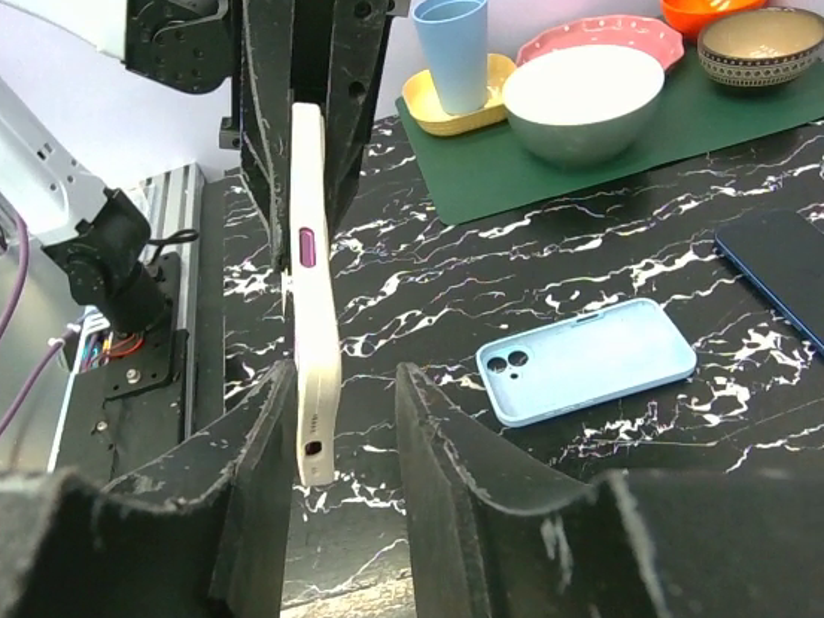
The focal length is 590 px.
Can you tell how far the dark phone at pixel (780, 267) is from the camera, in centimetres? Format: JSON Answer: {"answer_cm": 45.9}
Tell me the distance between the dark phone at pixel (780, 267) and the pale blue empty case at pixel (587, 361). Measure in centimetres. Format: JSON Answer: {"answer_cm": 17.3}
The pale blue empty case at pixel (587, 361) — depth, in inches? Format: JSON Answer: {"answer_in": 17.9}
